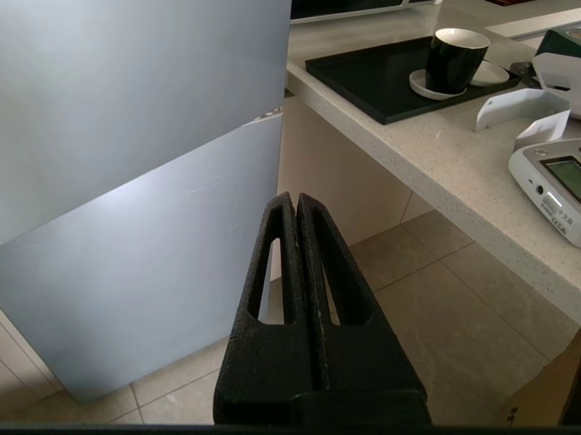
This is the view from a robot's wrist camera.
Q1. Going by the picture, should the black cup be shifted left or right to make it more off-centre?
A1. Right

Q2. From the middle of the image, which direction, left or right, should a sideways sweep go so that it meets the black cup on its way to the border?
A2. Right

